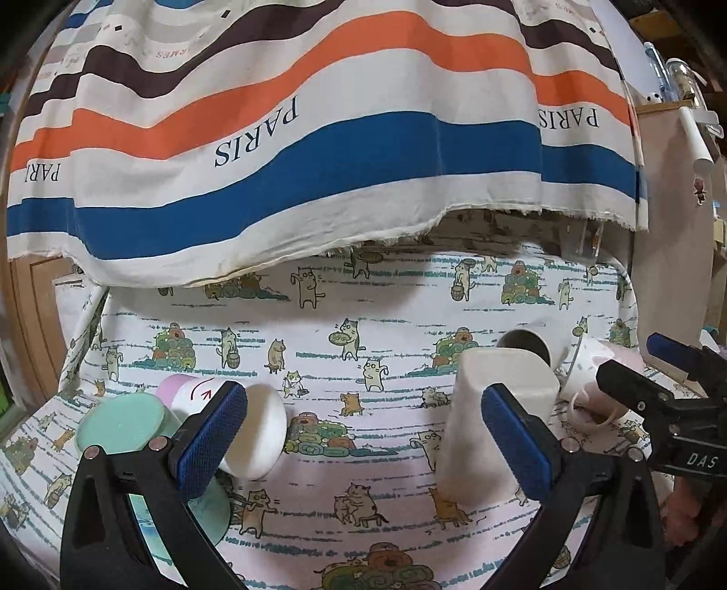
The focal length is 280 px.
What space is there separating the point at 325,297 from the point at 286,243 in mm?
118

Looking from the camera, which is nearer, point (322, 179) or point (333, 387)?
point (322, 179)

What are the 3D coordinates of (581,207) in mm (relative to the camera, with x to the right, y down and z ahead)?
(338, -147, 313)

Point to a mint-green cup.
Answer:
[120,428]

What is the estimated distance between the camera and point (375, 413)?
0.27m

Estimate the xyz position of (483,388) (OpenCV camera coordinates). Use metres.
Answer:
(0.067, 0.047, 0.139)

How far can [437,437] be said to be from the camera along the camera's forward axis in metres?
0.23

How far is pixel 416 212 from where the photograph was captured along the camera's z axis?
23.0 centimetres

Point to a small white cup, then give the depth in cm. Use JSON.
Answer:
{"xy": [257, 438], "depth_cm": 19.6}

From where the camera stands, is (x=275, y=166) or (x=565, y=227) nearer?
(x=275, y=166)

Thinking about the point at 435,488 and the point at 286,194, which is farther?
the point at 286,194

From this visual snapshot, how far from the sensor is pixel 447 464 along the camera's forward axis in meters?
0.16

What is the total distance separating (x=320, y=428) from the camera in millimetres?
248

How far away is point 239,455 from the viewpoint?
16.2 cm

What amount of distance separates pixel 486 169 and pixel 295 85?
235mm

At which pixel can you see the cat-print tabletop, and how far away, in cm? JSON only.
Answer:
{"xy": [373, 318], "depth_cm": 34.7}

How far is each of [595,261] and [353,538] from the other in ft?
1.70

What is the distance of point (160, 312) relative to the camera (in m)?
0.31

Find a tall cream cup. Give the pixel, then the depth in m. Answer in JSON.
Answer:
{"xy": [471, 431], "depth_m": 0.146}

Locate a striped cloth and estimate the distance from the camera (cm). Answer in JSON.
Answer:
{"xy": [318, 135], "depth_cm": 20.6}

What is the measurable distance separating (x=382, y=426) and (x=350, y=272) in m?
0.18

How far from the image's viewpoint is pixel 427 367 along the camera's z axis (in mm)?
353
